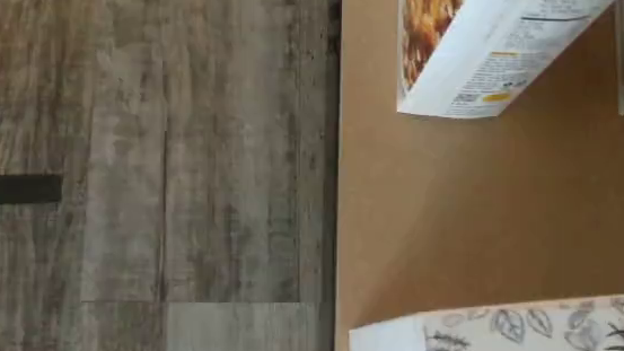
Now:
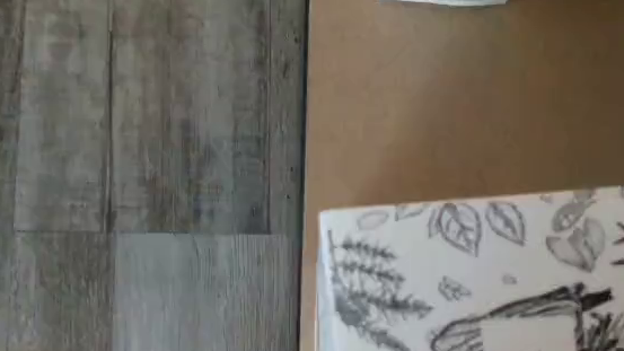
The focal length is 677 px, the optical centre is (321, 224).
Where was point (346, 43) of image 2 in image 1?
[370, 147]
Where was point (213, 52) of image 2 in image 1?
[251, 148]
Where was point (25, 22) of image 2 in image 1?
[92, 123]
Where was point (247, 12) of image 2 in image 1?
[280, 115]
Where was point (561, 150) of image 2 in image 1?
[547, 235]
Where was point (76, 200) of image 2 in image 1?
[134, 274]
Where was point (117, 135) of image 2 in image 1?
[170, 219]
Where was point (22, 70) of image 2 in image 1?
[89, 164]
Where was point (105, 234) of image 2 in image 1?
[158, 303]
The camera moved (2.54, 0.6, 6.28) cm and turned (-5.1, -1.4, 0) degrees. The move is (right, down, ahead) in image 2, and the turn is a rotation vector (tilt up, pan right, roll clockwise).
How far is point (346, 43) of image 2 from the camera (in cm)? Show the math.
Same point in image 1: (370, 147)
Lens distortion: small
With the camera's turn undone = (370, 147) rotated by (5.1, 1.4, 0) degrees = (387, 85)
Shift in y = 85 - 43 = 42 px
Pixels from centre = 85 - 224 = -139 px
Depth = (focal length * move down - pixels from centre * move ahead) / shift = (677 * 0.6 - (-139) * 6.28) / 42 = (406.2 - (-872.92)) / 42 = 1279.12 / 42 = 30.5 cm
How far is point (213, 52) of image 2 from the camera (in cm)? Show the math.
Same point in image 1: (251, 148)
Lens distortion: small
With the camera's turn undone = (251, 148) rotated by (5.1, 1.4, 0) degrees = (267, 86)
Shift in x = 267 - 213 = 54 px
Pixels from centre = 267 - 321 = -54 px
Depth = (focal length * move right - pixels from centre * move ahead) / shift = (677 * 2.54 - (-54) * 6.28) / 54 = (1719.58 - (-339.12)) / 54 = 2058.7 / 54 = 38.1 cm
